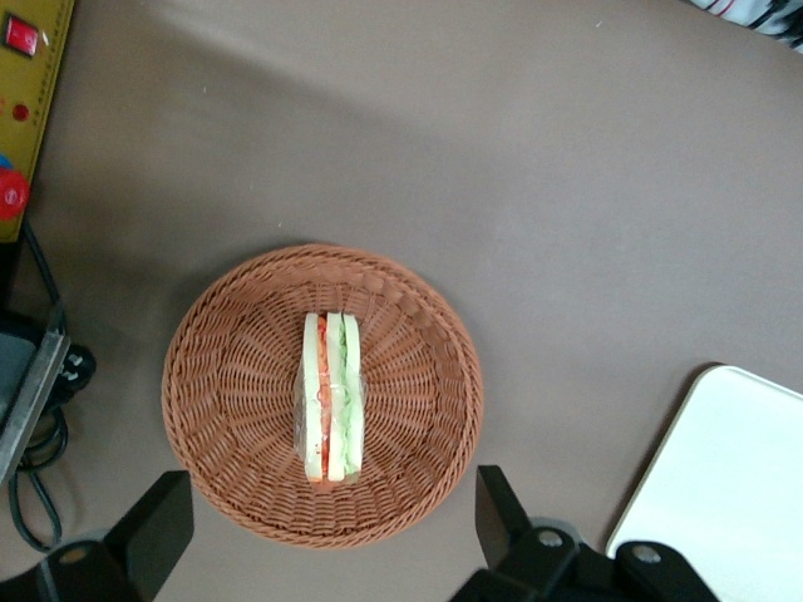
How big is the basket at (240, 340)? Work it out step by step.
True size ≈ 29.2 cm
Edge pixels: (164, 365), (479, 428)
Size in the image = √((479 - 164)² + (428 - 365)²) = 321 px
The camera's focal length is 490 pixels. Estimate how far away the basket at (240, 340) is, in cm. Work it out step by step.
Depth = focal length × true size / size in the image = 490 × 29.2 / 321 = 44.6 cm
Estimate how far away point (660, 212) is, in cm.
48.3
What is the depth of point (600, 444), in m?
0.522
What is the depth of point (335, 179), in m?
0.464
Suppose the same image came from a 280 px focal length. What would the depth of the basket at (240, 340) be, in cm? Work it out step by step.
Depth = focal length × true size / size in the image = 280 × 29.2 / 321 = 25.5 cm
